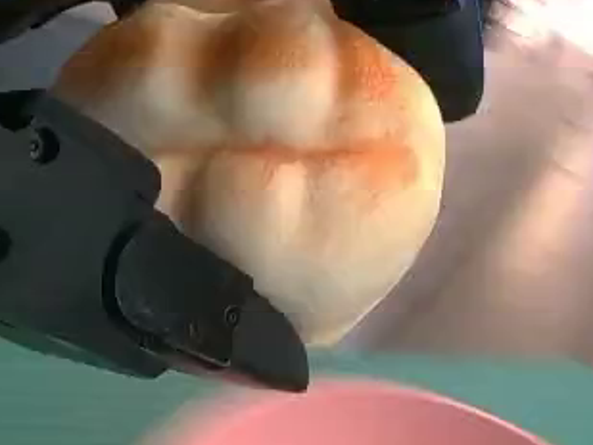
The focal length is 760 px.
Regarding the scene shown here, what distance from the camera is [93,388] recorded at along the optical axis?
44.3 centimetres

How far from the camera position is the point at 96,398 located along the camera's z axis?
1.437 ft

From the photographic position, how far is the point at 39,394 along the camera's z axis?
1.408ft

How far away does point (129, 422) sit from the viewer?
1.401 feet

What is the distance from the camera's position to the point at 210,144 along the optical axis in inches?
4.38

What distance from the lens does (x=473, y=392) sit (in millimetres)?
544

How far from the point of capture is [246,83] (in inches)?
4.50
